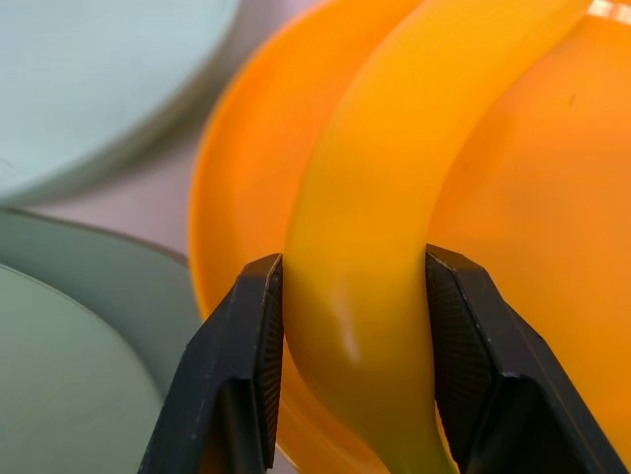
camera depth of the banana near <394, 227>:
85 millimeters
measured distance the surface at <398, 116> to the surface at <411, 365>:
55 millimeters
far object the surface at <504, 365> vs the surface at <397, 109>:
the surface at <397, 109>
